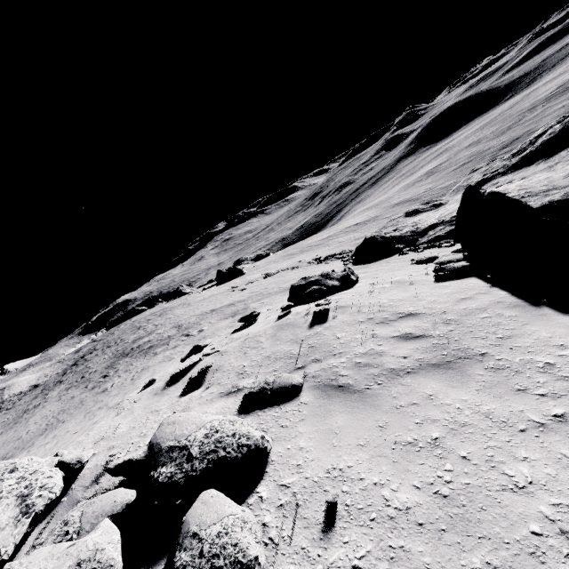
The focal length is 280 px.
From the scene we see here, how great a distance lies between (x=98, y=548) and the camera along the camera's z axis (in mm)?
2639

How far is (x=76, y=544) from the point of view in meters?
2.71

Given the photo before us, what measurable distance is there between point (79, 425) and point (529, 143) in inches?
1803

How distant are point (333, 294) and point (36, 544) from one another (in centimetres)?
966

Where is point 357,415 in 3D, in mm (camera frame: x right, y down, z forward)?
(1049, 1876, 4070)

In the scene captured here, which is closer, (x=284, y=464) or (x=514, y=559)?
(x=514, y=559)

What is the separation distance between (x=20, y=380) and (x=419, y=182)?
305 feet

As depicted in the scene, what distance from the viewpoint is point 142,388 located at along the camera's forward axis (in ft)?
31.6

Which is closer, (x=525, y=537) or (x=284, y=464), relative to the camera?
(x=525, y=537)

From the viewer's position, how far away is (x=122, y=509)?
3342 mm

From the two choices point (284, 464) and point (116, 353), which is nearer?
point (284, 464)

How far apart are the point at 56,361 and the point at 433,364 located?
82.9 metres

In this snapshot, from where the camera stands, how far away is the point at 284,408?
4.72 m

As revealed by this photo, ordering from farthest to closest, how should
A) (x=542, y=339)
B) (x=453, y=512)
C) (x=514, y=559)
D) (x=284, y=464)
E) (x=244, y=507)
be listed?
(x=542, y=339), (x=284, y=464), (x=244, y=507), (x=453, y=512), (x=514, y=559)

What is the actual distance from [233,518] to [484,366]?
397 centimetres

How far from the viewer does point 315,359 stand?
6105 millimetres

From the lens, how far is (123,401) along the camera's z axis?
30.1 ft

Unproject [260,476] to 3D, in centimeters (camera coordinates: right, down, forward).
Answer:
(-30, 242, 360)

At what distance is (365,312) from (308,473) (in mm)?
4845

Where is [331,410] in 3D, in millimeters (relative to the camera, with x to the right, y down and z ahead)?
(713, 1921, 4344)

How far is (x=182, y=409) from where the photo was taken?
610 cm

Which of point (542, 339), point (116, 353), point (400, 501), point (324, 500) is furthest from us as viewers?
point (116, 353)

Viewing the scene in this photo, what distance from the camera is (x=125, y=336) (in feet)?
124
